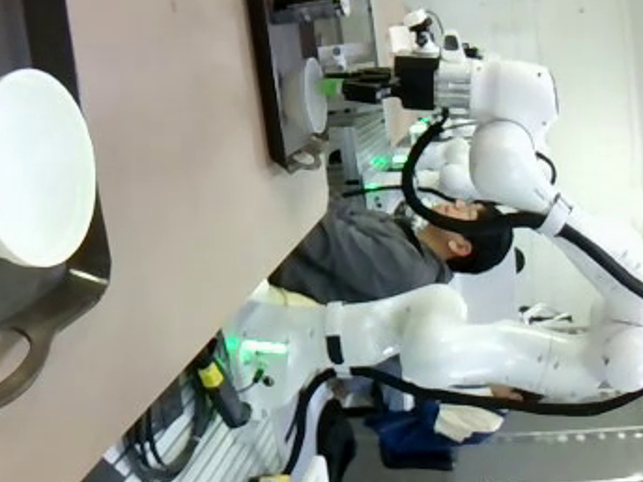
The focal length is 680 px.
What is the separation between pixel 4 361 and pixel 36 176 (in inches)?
4.91

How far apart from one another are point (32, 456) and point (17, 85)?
24.2 centimetres

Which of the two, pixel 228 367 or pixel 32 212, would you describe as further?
pixel 228 367

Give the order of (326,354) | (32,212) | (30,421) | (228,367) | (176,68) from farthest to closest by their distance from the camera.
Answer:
(326,354) → (228,367) → (176,68) → (30,421) → (32,212)

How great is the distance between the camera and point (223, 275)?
0.76m

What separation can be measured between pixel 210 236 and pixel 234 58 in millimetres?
249

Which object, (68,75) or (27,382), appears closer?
(27,382)

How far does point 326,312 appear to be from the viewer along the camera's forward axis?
1152 mm

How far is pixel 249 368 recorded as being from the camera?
113.7cm

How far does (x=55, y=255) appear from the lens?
36.4cm

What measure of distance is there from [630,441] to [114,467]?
4101 millimetres

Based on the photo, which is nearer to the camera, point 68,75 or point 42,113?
point 42,113

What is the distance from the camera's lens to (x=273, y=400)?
1193mm

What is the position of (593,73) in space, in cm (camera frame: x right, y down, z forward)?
(200.5, -122.6, 461.8)

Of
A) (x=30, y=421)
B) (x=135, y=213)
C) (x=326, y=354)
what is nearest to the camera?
(x=30, y=421)

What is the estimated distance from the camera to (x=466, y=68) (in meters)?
0.95

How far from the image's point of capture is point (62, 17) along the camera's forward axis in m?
0.43

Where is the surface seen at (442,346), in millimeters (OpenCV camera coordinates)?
(179, 154, 982)

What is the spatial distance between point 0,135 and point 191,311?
0.38m

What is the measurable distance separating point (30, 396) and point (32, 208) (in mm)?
144

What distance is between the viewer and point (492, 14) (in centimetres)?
462.8

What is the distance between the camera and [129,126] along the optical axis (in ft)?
1.86

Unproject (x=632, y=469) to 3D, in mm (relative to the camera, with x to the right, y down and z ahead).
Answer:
(1976, 1408, 3791)
